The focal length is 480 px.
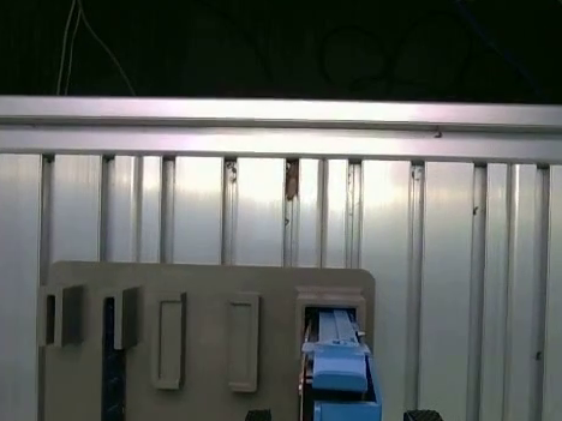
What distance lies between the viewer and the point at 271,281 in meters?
0.295

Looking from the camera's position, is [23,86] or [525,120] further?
[23,86]

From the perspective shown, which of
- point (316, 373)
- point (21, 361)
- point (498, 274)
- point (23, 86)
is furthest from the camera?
point (23, 86)

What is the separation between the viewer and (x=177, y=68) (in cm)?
119.2

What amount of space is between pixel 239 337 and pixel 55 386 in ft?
0.412

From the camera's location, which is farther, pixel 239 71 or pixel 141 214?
pixel 239 71

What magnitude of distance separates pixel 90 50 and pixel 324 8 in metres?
0.578

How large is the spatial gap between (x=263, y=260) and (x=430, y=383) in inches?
5.23

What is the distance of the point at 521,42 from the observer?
111.6 cm

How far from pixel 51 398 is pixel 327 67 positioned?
1000 mm

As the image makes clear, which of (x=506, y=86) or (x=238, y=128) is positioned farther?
(x=506, y=86)

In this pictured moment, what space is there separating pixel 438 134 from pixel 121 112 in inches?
8.06

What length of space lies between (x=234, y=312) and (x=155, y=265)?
0.196 feet

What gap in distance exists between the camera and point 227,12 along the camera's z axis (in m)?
1.184

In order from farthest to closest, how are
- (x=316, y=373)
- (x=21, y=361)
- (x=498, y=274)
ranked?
(x=21, y=361), (x=498, y=274), (x=316, y=373)

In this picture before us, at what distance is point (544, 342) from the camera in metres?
0.289

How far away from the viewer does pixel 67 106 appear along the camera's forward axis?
32.3cm

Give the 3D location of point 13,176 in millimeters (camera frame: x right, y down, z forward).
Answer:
(-175, -22, 324)

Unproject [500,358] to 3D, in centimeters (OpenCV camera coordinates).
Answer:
(14.0, 9.4, 29.1)

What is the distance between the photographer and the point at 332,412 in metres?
0.141

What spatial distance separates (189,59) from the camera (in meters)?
1.189

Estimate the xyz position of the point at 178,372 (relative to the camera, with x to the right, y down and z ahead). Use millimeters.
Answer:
(-63, 99, 288)

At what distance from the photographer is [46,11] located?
123.4cm
